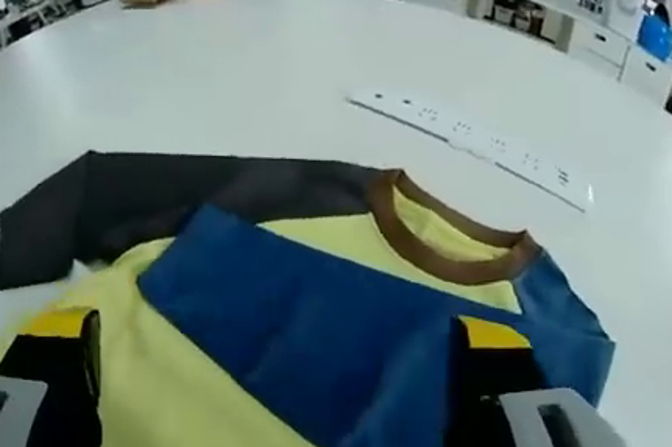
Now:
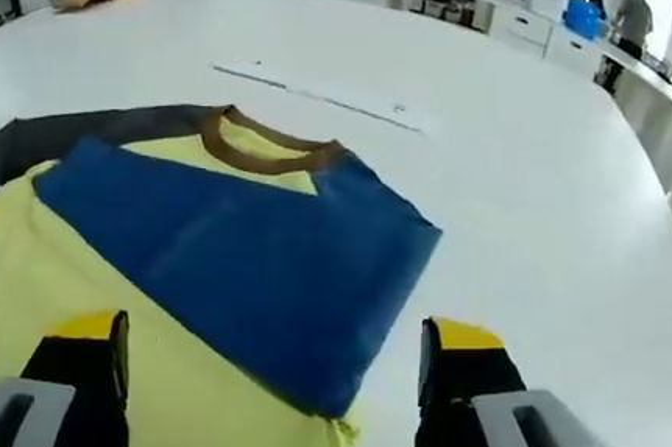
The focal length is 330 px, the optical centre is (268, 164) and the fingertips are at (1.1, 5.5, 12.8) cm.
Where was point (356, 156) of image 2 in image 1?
[548, 255]
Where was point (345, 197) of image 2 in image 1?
[544, 312]
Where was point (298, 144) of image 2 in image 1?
[490, 236]
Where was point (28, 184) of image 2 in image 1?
[130, 279]
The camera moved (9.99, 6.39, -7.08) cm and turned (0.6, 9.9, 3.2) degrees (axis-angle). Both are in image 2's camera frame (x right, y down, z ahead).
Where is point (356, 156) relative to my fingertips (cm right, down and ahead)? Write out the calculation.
Same point in image 1: (548, 255)
Lens distortion: too large to triangulate
Depth ≈ 27.3 cm
Right of the camera = (x - centre x) × depth / focal length = (356 - 268) × 27.3 / 330 = 7.3 cm
Down from the camera = (y - centre y) × depth / focal length = (156 - 164) × 27.3 / 330 = -0.7 cm
From the fingertips = (right, down, depth) - fingertips = (7.3, -0.7, 27.3) - (1.1, 5.5, 12.8) = (6.2, -6.2, 14.5) cm
Between the fingers? no
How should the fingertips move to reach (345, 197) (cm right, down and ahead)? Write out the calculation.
Same point in image 1: (544, 312)
Lens distortion: too large to triangulate
Depth ≈ 23.9 cm
Right of the camera = (x - centre x) × depth / focal length = (345 - 268) × 23.9 / 330 = 5.6 cm
Down from the camera = (y - centre y) × depth / focal length = (197 - 164) × 23.9 / 330 = 2.4 cm
From the fingertips = (right, down, depth) - fingertips = (5.6, 2.4, 23.9) - (1.1, 5.5, 12.8) = (4.5, -3.1, 11.1) cm
Between the fingers? no
